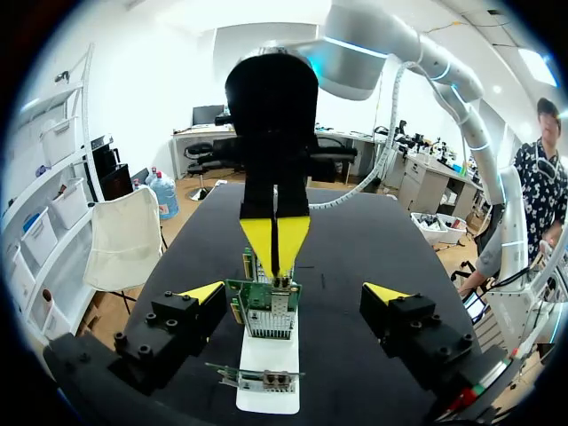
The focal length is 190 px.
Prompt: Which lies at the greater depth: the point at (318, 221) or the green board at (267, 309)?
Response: the point at (318, 221)

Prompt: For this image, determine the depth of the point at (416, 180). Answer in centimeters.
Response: around 160.7 centimeters

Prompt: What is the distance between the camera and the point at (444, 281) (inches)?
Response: around 12.7 inches

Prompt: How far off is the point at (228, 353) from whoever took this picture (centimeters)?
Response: around 20.4 centimeters

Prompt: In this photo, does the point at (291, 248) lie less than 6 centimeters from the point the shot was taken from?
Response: nope

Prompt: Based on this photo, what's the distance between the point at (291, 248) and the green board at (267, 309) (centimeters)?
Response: around 9.0 centimeters

